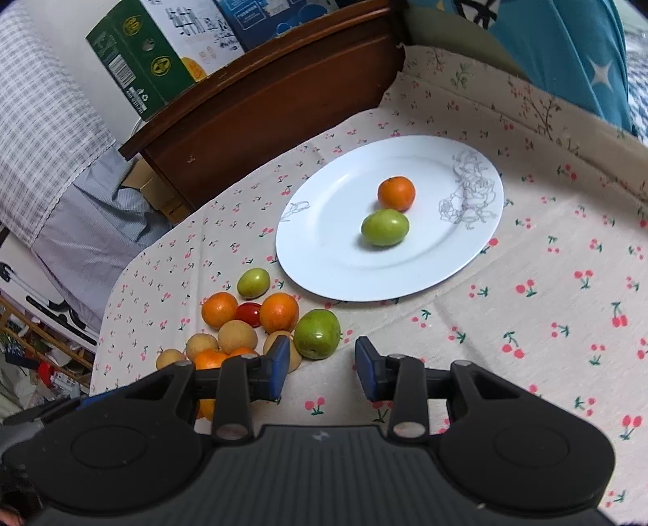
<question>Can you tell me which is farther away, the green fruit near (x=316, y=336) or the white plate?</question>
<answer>white plate</answer>
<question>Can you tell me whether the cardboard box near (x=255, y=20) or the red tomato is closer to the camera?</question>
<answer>red tomato</answer>
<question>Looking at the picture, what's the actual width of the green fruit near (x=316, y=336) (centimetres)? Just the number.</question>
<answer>2.9</answer>
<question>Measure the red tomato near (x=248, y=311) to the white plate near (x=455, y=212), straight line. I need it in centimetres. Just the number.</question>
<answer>18.4</answer>
